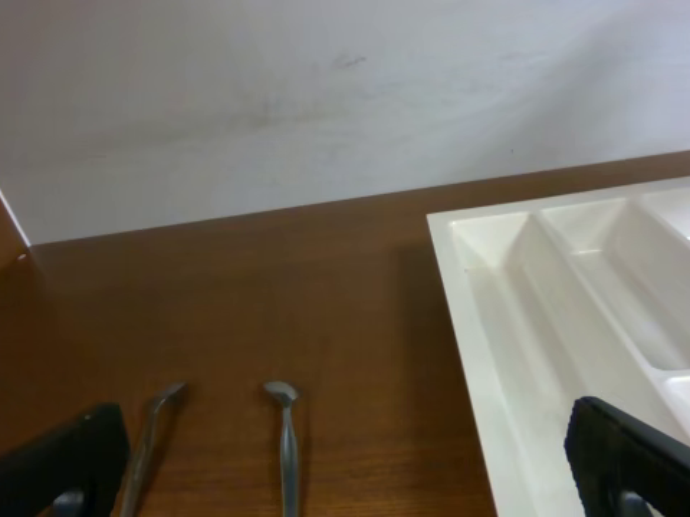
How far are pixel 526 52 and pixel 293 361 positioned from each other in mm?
428

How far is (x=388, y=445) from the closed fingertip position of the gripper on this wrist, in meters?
0.204

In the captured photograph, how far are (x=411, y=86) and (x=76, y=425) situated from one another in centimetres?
53.6

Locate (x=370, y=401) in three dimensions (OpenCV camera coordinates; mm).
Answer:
(17, 96, 314)

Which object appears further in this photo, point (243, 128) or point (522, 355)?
point (243, 128)

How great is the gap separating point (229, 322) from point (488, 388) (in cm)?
25.3

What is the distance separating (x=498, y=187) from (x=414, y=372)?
1.047 feet

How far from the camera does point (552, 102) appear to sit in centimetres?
54.6

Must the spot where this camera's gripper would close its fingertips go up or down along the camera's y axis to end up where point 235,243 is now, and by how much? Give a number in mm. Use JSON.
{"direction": "up", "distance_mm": 52}

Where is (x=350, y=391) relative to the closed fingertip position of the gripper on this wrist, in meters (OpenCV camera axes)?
(0.003, 0.059, 0.231)

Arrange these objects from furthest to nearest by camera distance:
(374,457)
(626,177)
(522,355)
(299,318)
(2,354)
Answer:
(626,177) > (2,354) > (299,318) > (522,355) > (374,457)

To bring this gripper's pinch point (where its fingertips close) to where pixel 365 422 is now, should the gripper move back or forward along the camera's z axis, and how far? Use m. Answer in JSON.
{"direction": "forward", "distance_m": 0.204}

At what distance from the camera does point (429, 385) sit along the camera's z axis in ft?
1.041

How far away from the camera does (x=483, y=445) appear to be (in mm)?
215

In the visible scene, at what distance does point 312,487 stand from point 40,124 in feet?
1.912

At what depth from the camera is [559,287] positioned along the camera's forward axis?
339 millimetres

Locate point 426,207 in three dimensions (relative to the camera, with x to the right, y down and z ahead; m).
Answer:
(0.096, -0.060, 0.553)

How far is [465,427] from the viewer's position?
0.284 metres

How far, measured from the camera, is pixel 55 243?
0.669m

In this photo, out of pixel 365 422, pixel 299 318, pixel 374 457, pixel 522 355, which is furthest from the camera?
pixel 299 318

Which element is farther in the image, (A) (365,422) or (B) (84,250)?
(B) (84,250)

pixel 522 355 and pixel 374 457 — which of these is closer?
pixel 374 457

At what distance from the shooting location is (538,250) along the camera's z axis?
382mm

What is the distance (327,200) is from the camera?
621 millimetres

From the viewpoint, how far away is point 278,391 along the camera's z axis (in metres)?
0.332

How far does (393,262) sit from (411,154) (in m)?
0.186

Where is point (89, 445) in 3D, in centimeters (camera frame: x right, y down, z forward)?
(-4.5, 3.3, 8.2)
